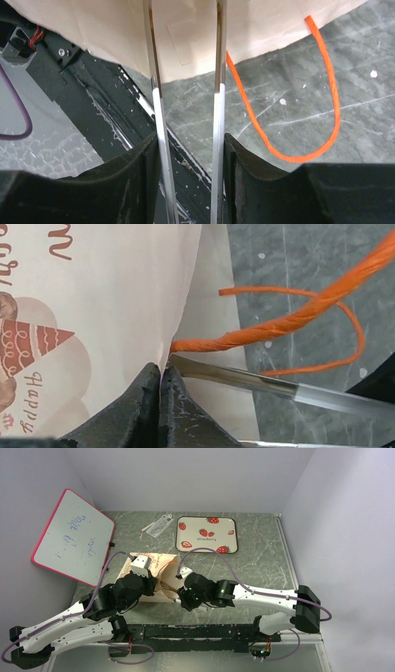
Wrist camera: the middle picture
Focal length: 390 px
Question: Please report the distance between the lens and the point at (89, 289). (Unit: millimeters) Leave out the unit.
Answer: 190

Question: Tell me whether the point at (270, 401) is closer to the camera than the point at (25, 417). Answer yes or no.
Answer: No

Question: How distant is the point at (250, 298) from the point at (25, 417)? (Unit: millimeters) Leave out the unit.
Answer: 266

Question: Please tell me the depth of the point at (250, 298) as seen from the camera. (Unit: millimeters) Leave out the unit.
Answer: 402

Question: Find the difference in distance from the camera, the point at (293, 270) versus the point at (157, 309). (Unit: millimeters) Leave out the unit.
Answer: 251

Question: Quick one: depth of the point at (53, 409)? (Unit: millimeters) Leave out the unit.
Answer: 187

